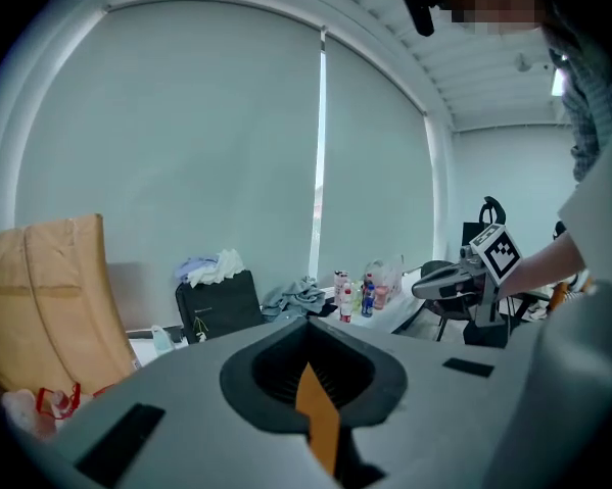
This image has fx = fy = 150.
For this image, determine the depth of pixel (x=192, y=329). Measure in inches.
around 18.1 in
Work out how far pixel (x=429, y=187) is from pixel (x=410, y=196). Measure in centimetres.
around 59.6 cm
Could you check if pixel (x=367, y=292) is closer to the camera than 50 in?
yes
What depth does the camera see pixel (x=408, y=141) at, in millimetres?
around 1249 mm
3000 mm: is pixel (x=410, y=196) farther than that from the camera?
no
